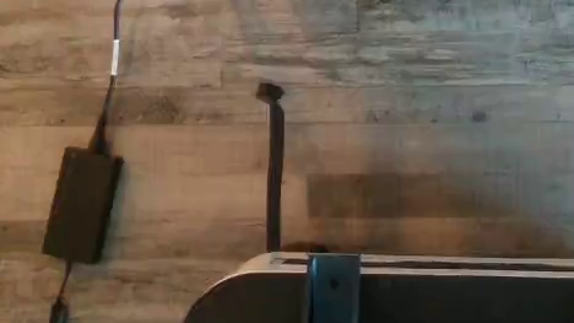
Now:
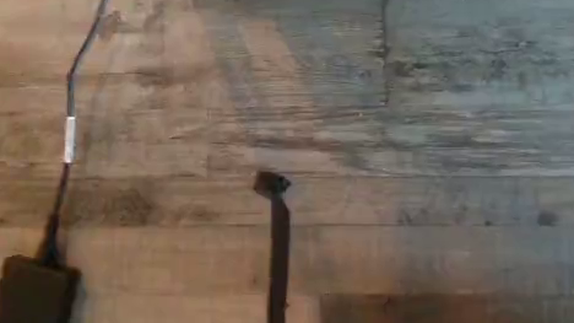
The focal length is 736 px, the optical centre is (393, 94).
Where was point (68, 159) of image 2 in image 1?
[114, 72]
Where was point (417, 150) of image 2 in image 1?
[382, 66]
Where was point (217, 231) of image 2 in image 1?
[229, 127]
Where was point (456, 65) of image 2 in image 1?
[413, 1]
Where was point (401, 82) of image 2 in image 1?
[370, 14]
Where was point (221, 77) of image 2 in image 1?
[231, 11]
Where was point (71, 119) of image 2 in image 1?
[117, 42]
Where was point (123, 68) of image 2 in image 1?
[156, 3]
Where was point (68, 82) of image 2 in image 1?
[114, 13]
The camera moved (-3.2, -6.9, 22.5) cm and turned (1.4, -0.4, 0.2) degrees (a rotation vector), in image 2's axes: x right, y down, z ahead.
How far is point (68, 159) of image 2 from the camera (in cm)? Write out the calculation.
Match in image 1: (114, 72)
Lens distortion: small
Without the rotation = (114, 72) rotated by (-1.4, 0.4, -0.2) degrees = (120, 91)
Shift in y = 91 - 159 = -68 px
Pixels from centre = 91 - 94 = -3 px
Depth = (focal length * move down - pixels from centre * move ahead) / shift = (736 * (-6.9) - (-3) * 22.5) / (-68) = (-5078.4 - (-67.5)) / (-68) = -5010.9 / (-68) = 73.7 cm
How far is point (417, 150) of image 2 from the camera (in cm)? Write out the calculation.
Match in image 1: (382, 66)
Lens distortion: small
Without the rotation = (382, 66) rotated by (-1.4, 0.4, -0.2) degrees = (387, 84)
Shift in y = 84 - 150 = -66 px
Pixels from centre = 84 - 94 = -10 px
Depth = (focal length * move down - pixels from centre * move ahead) / shift = (736 * (-6.9) - (-10) * 22.5) / (-66) = (-5078.4 - (-225)) / (-66) = -4853.4 / (-66) = 73.5 cm
